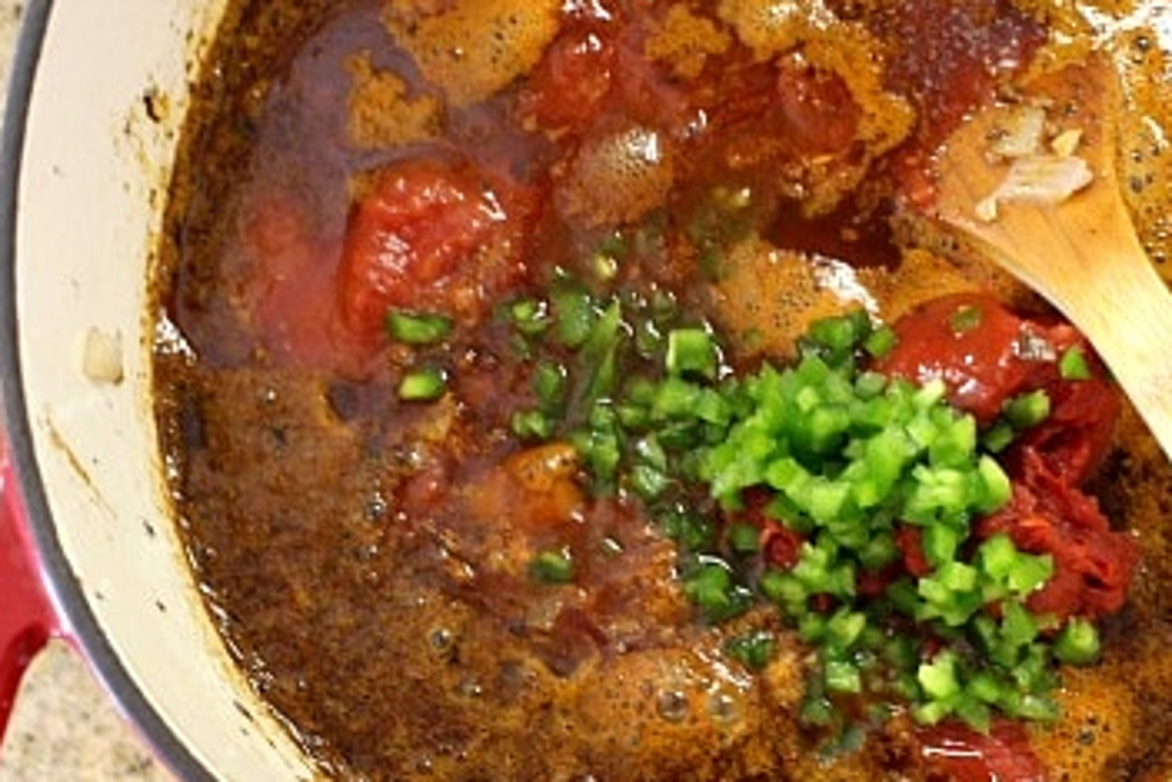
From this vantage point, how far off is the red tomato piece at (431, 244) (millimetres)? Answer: Its depth is about 772 mm.
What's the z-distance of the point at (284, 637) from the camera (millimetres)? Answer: Close to 769 mm.
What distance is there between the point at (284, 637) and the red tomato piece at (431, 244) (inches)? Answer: Looks like 4.1 in.
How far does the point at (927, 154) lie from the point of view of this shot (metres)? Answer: Depth: 0.777 m.
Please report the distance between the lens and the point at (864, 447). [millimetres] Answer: Somewhere near 723 mm.
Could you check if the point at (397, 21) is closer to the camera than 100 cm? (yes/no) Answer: Yes
